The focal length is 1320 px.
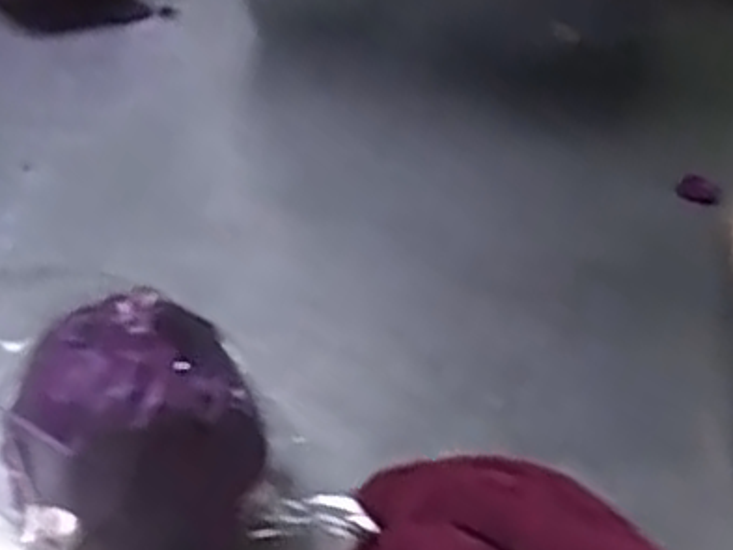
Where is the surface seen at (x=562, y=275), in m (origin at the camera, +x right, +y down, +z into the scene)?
(0.115, 0.000, 0.791)

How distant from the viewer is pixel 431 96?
0.919 m

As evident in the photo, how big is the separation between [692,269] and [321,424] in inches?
10.25

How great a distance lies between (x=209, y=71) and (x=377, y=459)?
14.35 inches

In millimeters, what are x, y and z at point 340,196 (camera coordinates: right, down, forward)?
(-17, -49, 834)

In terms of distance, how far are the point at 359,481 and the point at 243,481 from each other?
2.90 inches

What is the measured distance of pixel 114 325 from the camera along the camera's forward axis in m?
0.569

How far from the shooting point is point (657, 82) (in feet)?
3.101

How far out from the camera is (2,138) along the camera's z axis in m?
0.831

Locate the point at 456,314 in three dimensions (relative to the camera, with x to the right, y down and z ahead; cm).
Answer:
(5.1, 2.3, 76.3)

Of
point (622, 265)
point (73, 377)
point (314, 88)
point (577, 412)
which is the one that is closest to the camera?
point (73, 377)

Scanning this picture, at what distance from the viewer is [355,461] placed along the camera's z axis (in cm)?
64.2

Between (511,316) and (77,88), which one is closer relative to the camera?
(511,316)

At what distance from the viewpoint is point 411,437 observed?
674 mm

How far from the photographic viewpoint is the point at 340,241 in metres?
0.799

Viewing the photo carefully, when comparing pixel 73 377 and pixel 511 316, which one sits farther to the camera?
pixel 511 316

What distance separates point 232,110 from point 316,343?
22.9cm

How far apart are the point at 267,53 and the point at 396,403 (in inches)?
13.43

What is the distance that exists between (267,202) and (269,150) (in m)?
0.054

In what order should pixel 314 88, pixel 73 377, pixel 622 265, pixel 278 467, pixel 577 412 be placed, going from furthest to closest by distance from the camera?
pixel 314 88, pixel 622 265, pixel 577 412, pixel 278 467, pixel 73 377

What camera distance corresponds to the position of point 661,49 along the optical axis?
948 mm

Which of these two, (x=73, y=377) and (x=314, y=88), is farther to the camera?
(x=314, y=88)

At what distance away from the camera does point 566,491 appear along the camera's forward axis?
0.592m
